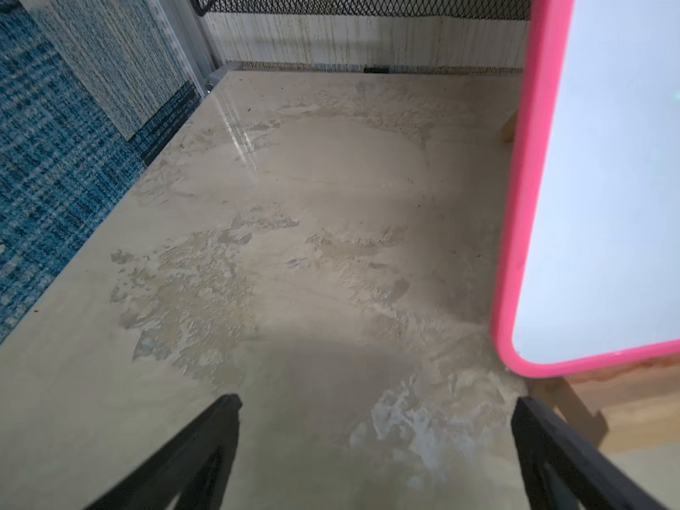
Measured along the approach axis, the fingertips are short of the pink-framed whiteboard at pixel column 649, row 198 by 1.5 cm.
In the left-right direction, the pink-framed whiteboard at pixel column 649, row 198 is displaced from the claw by 7.5 cm right.
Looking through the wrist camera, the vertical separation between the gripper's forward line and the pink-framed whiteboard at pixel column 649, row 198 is 6.3 cm up.
